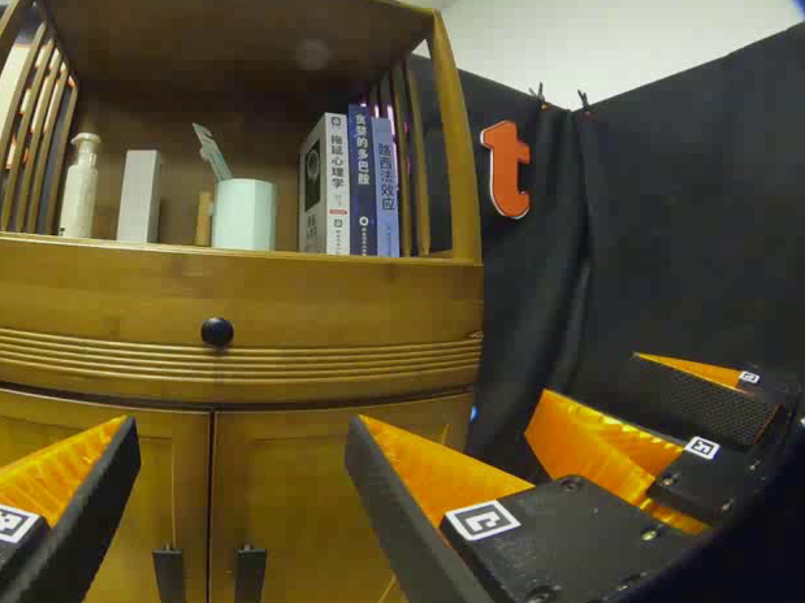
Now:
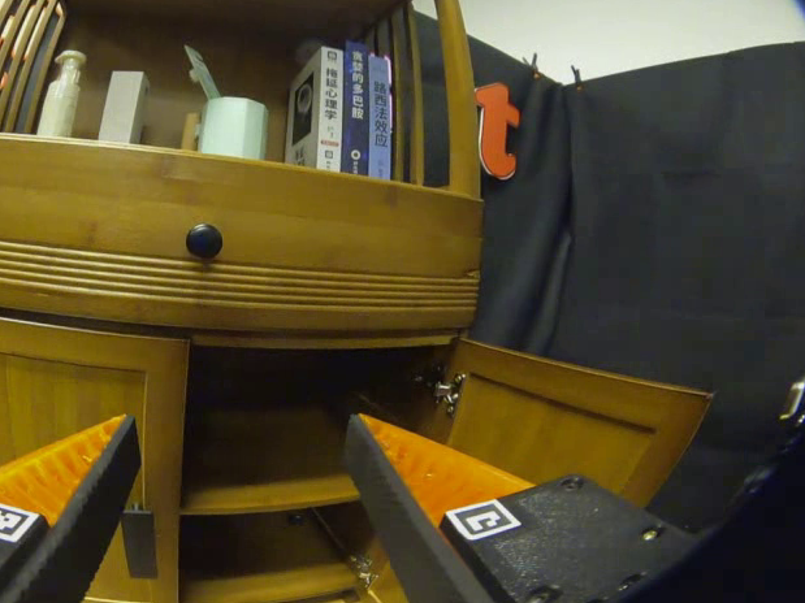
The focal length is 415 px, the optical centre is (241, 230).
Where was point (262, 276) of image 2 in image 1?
[272, 356]
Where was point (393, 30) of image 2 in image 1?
[394, 84]
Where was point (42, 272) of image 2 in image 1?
[75, 359]
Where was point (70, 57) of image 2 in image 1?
[85, 140]
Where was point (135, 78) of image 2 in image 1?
[149, 157]
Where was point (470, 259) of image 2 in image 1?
[472, 321]
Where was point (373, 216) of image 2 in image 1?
[375, 294]
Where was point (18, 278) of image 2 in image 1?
[54, 364]
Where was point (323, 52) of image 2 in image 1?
[327, 118]
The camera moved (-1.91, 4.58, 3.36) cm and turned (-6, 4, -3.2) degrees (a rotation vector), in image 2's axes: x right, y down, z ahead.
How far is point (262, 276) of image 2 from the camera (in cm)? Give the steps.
Same point in image 1: (272, 356)
Lens distortion: too large to triangulate
Estimated depth ≈ 31.1 cm
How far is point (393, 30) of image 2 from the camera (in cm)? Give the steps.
Same point in image 1: (394, 84)
Lens distortion: too large to triangulate
Estimated depth ≈ 55.8 cm
